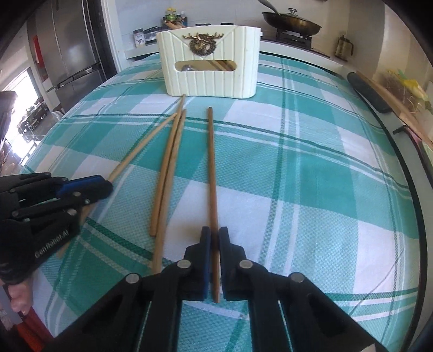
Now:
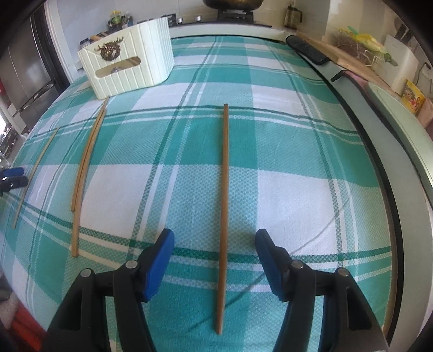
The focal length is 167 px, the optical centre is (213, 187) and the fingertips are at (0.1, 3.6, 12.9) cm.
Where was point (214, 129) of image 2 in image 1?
[322, 171]
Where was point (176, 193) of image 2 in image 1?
[300, 236]
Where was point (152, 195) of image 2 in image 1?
[276, 236]
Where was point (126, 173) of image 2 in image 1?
[239, 202]
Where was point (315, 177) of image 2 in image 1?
[388, 229]
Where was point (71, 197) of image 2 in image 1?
[150, 216]
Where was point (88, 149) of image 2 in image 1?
[171, 154]
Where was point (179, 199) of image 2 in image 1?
[302, 242]
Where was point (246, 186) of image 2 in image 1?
[352, 235]
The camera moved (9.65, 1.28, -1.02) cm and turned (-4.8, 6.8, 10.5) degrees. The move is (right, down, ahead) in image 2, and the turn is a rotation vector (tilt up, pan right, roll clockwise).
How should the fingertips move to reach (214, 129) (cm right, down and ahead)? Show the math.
In image 1: (322, 171)
Lens distortion: too large to triangulate
Depth ≈ 17.9 cm
Right of the camera ≈ 0.1 cm
Down from the camera ≈ -6.5 cm
From the fingertips = (right, down, depth) - fingertips = (0.1, -6.5, 17.9) - (0.1, 3.6, 12.9) = (0.0, -10.1, 5.0) cm
Between the fingers? no
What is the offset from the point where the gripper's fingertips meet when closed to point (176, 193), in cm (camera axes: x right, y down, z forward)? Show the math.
In image 1: (300, 236)
Lens distortion: too large to triangulate
Depth ≈ 14.4 cm
Right of the camera = (x - centre x) * depth / focal length = (176 - 213) * 14.4 / 167 = -3.2 cm
Down from the camera = (y - centre y) * depth / focal length = (193 - 187) * 14.4 / 167 = 0.5 cm
From the fingertips = (right, down, depth) - fingertips = (-3.2, 0.5, 14.4) - (0.1, 3.6, 12.9) = (-3.3, -3.1, 1.5) cm
Between the fingers? no
